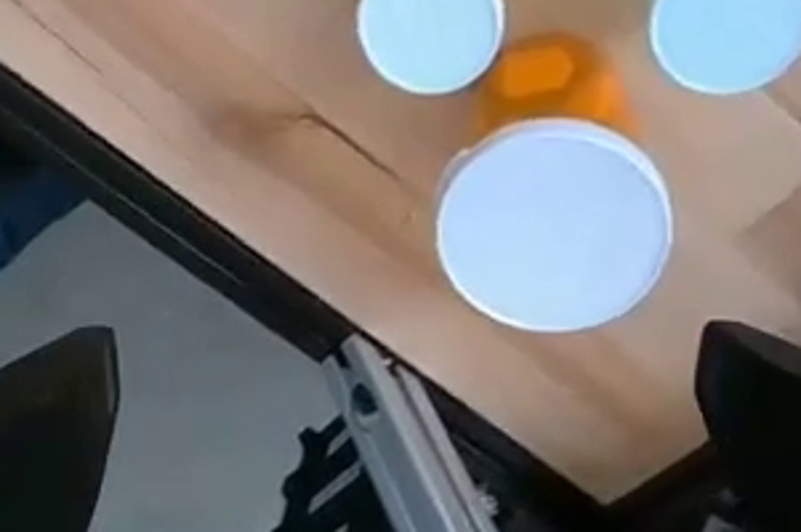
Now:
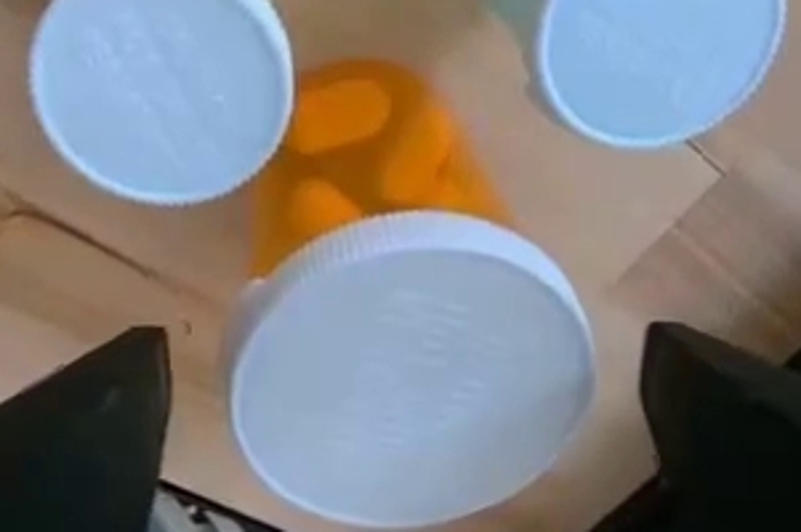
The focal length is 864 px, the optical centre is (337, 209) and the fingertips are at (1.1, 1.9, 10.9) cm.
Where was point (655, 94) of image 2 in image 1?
[724, 61]
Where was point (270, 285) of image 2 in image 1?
[469, 153]
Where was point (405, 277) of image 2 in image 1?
[553, 156]
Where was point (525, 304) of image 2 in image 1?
[630, 187]
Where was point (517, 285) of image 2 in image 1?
[626, 173]
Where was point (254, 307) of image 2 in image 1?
[460, 162]
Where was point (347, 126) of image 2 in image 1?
[539, 80]
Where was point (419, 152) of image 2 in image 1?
[587, 105]
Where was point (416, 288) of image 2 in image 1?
[559, 162]
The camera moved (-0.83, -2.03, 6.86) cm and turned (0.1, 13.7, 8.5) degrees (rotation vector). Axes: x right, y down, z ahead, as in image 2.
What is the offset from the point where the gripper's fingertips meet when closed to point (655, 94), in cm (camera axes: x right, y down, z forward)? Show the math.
In image 1: (724, 61)
Lens distortion: small
Corrected for the turn = (724, 61) rotated by (-0.1, -13.7, -8.5) degrees = (473, 36)
Parallax in x = 473 - 655 = -182 px
Pixels from centre = 473 - 337 = 136 px
Depth = (focal length × move right - pixels from centre × move ahead) / parallax = (864 × (-0.83) - 136 × 6.86) / (-182) = (-717.12 - 932.96) / (-182) = -1650.08 / (-182) = 9.1 cm
Right of the camera = (x - centre x) × depth / focal length = (655 - 337) × 9.1 / 864 = 3.3 cm
Down from the camera = (y - centre y) × depth / focal length = (94 - 209) × 9.1 / 864 = -1.2 cm
Offset = (right, down, depth) - fingertips = (3.3, -1.2, 9.1) - (1.1, 1.9, 10.9) = (2.2, -3.1, -1.8) cm
Would closing now pinch that exact spot? no
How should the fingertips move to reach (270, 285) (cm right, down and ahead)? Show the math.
In image 1: (469, 153)
Lens distortion: small
Corrected for the turn = (469, 153) rotated by (-0.1, -13.7, -8.5) degrees = (252, 151)
Parallax in y = 151 - 285 = -134 px
Pixels from centre = 151 - 209 = -58 px
Depth = (focal length × move down - pixels from centre × move ahead) / parallax = (864 × (-2.03) - (-58) × 6.86) / (-134) = (-1753.92 - (-397.88)) / (-134) = -1356.04 / (-134) = 10.1 cm
Right of the camera = (x - centre x) × depth / focal length = (270 - 337) × 10.1 / 864 = -0.8 cm
Down from the camera = (y - centre y) × depth / focal length = (285 - 209) × 10.1 / 864 = 0.9 cm
Offset = (right, down, depth) - fingertips = (-0.8, 0.9, 10.1) - (1.1, 1.9, 10.9) = (-1.9, -1.0, -0.8) cm
Would closing now pinch that exact spot? maybe
